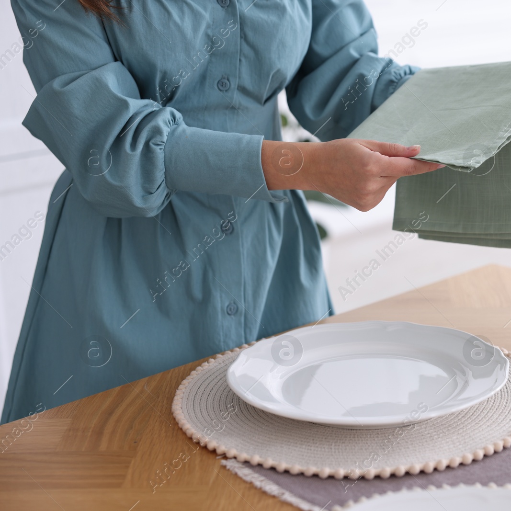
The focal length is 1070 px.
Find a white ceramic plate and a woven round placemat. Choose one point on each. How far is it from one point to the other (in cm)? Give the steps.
White ceramic plate: pixel (367, 374), depth ≈ 107.4 cm
Woven round placemat: pixel (356, 447), depth ≈ 97.1 cm
Offset in the image plane ≈ 5.5 cm
Depth offset = 107.4 − 97.1 = 10.3 cm
Straight-line distance = √(offset in the image plane² + depth offset²) = √(5.5² + 10.3²) = 11.7 cm
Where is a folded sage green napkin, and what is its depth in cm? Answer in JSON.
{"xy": [494, 154], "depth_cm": 112.4}
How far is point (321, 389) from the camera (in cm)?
104.5
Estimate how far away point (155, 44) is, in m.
1.199
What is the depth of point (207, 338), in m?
1.298
